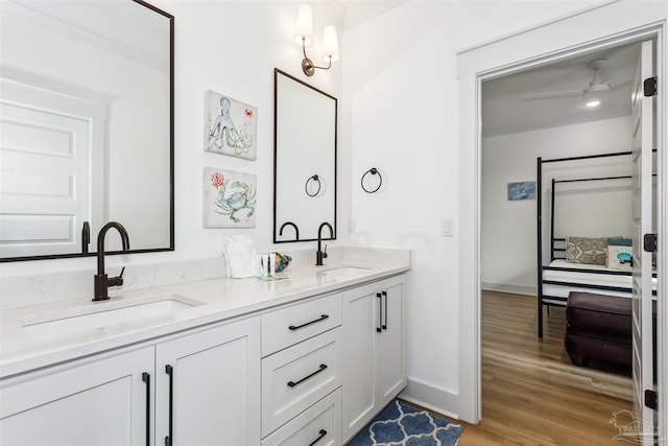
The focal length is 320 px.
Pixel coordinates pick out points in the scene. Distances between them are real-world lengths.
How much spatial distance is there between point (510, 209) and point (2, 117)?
5.88 m

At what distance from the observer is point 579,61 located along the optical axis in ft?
9.23

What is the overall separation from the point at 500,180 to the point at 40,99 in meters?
5.80

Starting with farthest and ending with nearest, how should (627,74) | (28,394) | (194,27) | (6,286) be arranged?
(627,74) > (194,27) > (6,286) > (28,394)

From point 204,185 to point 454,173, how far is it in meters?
1.48

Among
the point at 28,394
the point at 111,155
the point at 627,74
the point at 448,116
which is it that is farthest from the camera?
the point at 627,74

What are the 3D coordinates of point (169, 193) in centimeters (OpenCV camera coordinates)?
(-76, -14, 150)

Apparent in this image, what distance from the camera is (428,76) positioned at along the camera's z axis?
7.10 ft

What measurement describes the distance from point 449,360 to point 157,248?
5.94 ft

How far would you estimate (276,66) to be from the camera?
80.3 inches

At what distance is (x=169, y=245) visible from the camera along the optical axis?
150cm

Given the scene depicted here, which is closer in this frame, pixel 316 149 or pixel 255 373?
pixel 255 373

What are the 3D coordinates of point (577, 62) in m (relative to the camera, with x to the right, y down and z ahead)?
(2.14, -1.41, 2.85)

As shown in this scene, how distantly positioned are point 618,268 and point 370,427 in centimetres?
382

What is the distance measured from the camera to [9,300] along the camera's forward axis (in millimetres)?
1079

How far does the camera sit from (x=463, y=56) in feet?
6.55

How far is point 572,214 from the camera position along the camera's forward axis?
475cm

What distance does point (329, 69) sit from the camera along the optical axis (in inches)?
98.3

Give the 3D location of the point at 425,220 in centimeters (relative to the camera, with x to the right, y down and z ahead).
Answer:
(61, -1, 218)

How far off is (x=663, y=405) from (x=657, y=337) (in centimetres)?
29

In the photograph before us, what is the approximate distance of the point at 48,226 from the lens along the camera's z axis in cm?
117

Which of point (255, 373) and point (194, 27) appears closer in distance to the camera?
point (255, 373)

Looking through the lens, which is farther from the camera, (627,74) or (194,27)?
(627,74)
